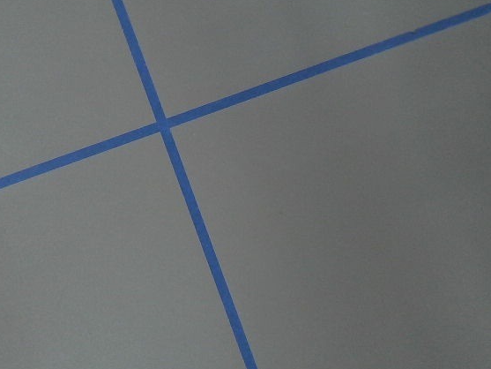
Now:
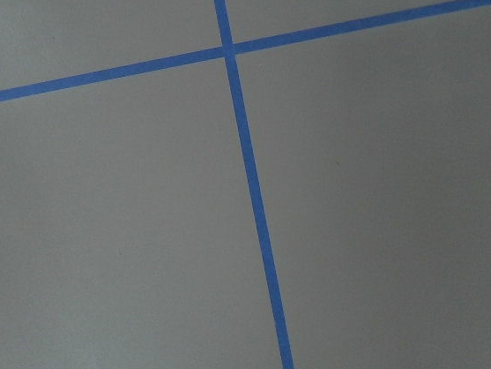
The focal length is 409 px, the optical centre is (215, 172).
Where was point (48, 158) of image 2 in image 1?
[5, 254]
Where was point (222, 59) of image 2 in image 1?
[158, 134]
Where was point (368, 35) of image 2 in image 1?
[288, 92]
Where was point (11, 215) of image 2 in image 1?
out of view
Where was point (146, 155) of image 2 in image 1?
[100, 235]
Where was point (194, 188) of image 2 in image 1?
[151, 259]
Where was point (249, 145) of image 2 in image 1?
[197, 209]
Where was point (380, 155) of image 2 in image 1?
[318, 200]
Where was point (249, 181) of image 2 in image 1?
[202, 243]
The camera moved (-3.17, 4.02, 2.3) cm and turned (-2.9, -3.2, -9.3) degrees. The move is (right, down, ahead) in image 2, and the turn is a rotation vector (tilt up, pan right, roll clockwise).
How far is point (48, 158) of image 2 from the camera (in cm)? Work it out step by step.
Same point in image 1: (5, 254)
Lens distortion: small
Corrected for the turn = (5, 254) rotated by (2.9, 3.2, 9.3) degrees = (26, 199)
Parallax in y = 199 - 158 = 41 px
Pixels from centre = 199 - 172 = 27 px
Depth = (focal length * move down - pixels from centre * move ahead) / parallax = (409 * 4.02 - 27 * 2.3) / 41 = (1644.18 - 62.1) / 41 = 1582.08 / 41 = 38.6 cm
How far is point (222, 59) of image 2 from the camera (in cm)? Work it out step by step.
Same point in image 1: (158, 134)
Lens distortion: small
Corrected for the turn = (158, 134) rotated by (2.9, 3.2, 9.3) degrees = (189, 106)
Parallax in y = 106 - 59 = 47 px
Pixels from centre = 106 - 172 = -66 px
Depth = (focal length * move down - pixels from centre * move ahead) / parallax = (409 * 4.02 - (-66) * 2.3) / 47 = (1644.18 - (-151.8)) / 47 = 1795.98 / 47 = 38.2 cm
